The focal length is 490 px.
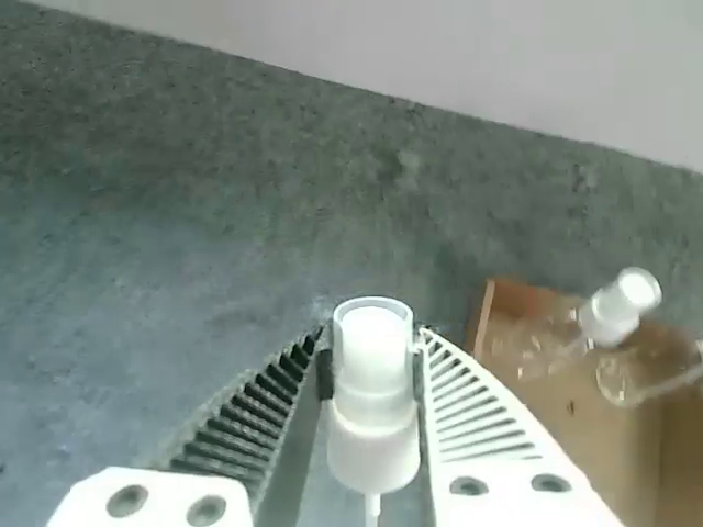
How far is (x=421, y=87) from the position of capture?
0.40 metres

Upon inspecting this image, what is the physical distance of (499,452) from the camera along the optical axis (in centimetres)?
8.4

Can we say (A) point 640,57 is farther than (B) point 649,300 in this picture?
Yes

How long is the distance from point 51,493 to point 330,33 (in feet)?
1.18

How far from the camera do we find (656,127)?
0.38 metres

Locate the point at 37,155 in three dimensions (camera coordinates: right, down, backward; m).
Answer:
(-0.235, -0.081, -0.373)

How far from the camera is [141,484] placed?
7.5 centimetres

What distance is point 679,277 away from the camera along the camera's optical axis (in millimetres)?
375

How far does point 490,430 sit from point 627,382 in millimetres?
308

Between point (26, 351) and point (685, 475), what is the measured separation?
427 mm

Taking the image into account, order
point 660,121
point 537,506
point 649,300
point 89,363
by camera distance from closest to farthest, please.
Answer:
point 537,506 < point 649,300 < point 89,363 < point 660,121

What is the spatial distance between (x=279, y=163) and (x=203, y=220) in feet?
0.24

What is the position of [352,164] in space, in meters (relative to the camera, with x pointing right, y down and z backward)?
(0.001, -0.078, -0.389)

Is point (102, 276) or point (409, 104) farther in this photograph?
point (409, 104)

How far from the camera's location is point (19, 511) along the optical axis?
0.967 ft

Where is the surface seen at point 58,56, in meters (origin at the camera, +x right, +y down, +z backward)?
(-0.238, -0.168, -0.404)

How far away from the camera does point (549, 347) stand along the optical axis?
0.35 metres

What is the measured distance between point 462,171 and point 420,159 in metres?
0.04

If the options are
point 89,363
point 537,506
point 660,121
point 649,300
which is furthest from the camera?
point 660,121

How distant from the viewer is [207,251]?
357mm

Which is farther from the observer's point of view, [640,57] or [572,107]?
[572,107]

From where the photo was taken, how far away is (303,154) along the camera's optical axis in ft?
1.28

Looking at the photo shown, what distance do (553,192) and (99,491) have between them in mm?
385
